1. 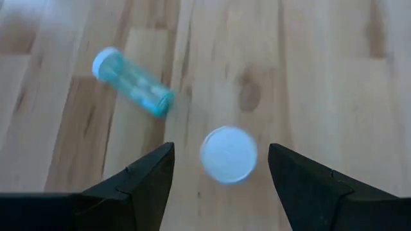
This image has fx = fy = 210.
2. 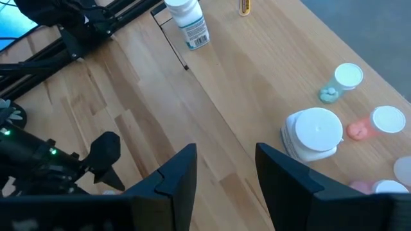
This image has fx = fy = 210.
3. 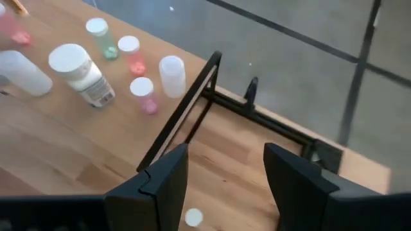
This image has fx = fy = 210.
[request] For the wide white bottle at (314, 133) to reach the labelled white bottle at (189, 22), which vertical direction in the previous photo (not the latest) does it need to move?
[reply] up
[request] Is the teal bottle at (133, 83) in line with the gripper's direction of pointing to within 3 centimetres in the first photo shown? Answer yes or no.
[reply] no
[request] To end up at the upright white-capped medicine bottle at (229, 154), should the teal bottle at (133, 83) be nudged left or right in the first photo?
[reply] right
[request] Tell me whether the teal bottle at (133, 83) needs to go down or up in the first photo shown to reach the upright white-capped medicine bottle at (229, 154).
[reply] down
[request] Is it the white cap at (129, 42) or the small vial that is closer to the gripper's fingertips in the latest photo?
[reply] the white cap
